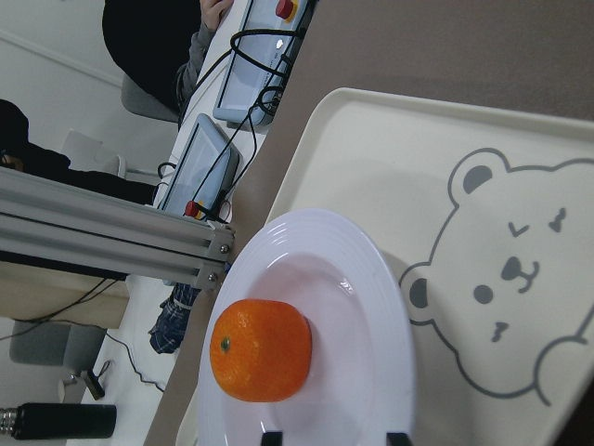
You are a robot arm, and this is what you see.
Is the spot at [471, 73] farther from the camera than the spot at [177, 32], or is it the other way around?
spot at [177, 32]
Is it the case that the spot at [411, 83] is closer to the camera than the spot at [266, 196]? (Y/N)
Y
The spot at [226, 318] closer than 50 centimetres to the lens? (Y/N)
Y
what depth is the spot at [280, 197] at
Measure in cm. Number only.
37.7
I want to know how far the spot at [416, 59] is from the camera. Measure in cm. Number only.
29.6
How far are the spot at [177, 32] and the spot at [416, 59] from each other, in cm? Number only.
110.9
